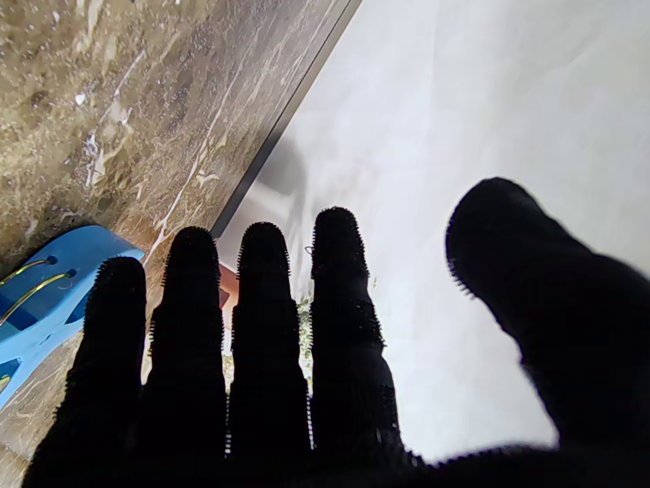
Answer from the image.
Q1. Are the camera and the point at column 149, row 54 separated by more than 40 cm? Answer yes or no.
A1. No

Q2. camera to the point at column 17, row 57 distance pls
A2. Around 9.8 cm.

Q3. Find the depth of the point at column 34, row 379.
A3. Roughly 21.4 cm.

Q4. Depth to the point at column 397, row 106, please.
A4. Depth: 57.4 cm.

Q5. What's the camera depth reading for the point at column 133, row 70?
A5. About 15.3 cm.

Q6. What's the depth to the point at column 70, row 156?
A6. 14.2 cm.

